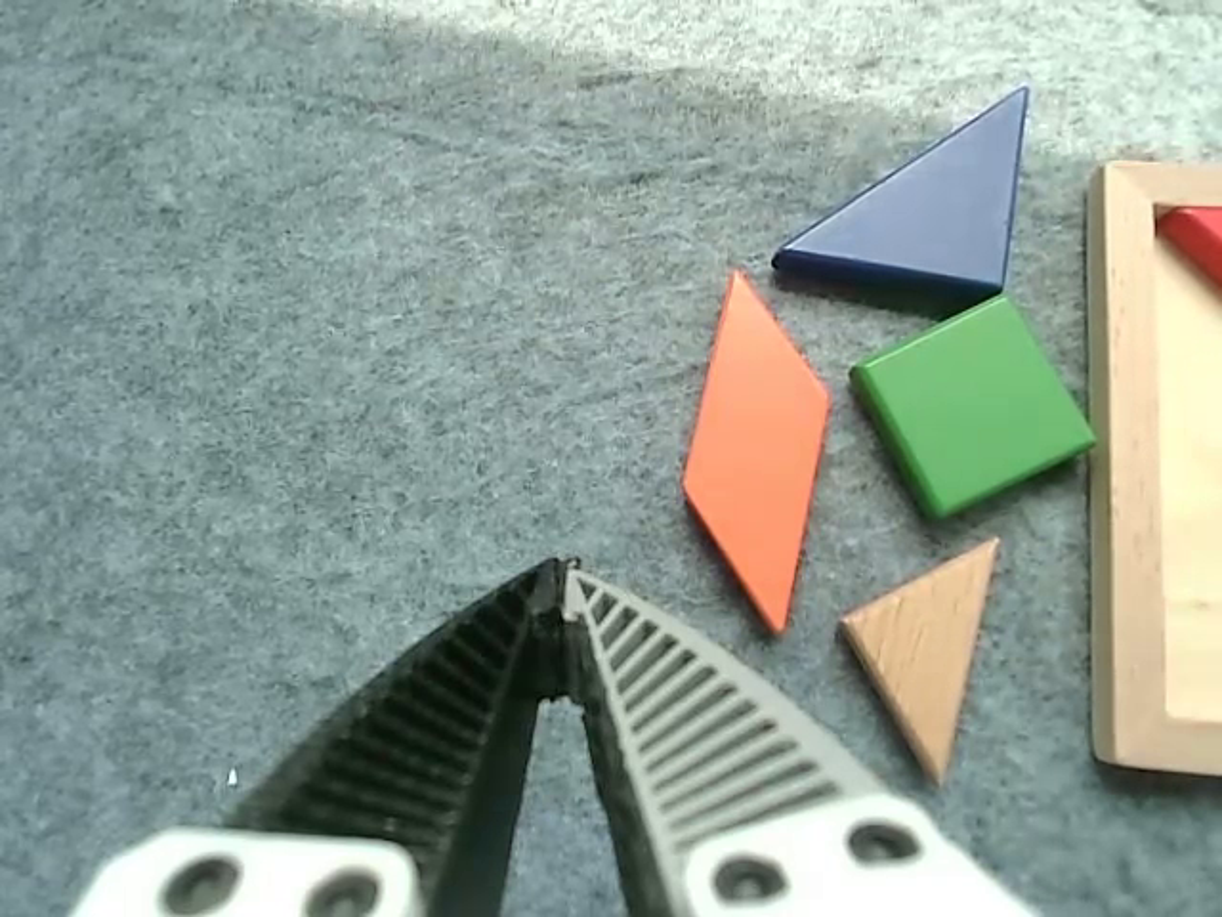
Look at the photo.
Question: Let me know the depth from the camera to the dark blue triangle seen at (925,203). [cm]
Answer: around 18.1 cm

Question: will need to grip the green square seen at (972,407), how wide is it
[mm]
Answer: around 36 mm

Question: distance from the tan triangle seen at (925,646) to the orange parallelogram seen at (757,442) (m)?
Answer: around 0.050 m

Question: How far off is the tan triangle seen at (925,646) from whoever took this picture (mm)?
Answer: around 164 mm

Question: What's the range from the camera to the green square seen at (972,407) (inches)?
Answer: around 6.8 in

